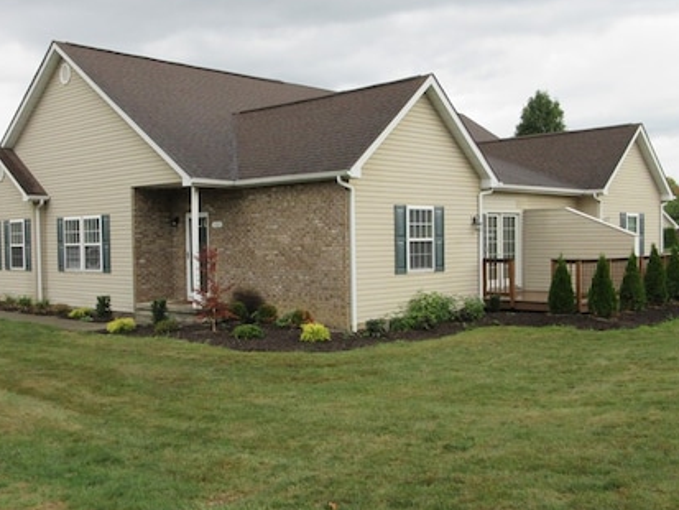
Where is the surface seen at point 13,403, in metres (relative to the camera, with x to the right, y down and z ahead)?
(-4.18, 1.91, 9.89)

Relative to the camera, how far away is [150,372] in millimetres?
11722

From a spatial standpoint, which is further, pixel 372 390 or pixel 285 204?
pixel 285 204

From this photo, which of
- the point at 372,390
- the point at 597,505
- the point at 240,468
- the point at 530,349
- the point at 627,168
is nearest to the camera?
the point at 597,505

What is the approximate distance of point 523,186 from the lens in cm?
2044

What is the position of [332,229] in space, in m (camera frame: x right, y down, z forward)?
(-0.14, -0.52, 15.78)

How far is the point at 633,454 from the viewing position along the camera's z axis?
6.74 metres

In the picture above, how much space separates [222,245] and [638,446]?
1226cm

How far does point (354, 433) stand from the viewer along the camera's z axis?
798 centimetres

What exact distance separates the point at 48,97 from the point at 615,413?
17.6 metres

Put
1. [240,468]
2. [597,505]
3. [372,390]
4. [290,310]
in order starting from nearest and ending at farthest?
[597,505] < [240,468] < [372,390] < [290,310]

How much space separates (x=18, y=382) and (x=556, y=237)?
549 inches

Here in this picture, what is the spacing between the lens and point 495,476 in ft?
21.0

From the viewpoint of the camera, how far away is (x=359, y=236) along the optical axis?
15689 mm

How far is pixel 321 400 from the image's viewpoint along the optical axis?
969 cm

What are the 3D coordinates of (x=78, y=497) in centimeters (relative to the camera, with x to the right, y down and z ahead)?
(-214, 198, 630)

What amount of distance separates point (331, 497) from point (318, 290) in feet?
33.1

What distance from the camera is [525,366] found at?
38.6 ft

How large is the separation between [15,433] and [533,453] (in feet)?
18.1

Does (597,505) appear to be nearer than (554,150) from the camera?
Yes

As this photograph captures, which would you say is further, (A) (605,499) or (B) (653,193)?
(B) (653,193)

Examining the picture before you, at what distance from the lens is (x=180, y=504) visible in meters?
6.05

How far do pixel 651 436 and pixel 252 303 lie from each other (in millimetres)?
11044
